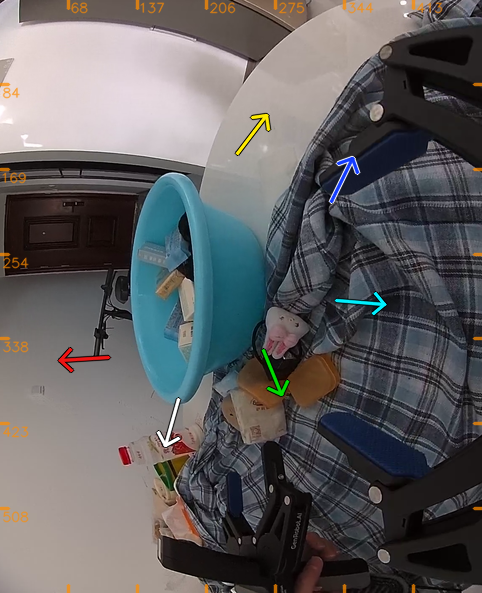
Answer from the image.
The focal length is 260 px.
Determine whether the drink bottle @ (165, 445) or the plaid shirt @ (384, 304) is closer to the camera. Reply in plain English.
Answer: It's the plaid shirt.
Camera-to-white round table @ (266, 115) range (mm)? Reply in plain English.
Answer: The depth is 312mm.
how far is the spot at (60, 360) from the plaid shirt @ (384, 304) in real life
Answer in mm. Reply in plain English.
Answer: Looks like 1776mm.
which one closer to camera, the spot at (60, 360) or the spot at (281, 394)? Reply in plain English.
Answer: The spot at (281, 394) sits closer.
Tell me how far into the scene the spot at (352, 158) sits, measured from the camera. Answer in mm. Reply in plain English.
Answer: Looks like 77mm.
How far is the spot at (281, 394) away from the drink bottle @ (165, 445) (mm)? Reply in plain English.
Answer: Roughly 331mm.
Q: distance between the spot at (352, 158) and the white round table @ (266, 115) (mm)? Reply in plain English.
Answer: Looks like 320mm.
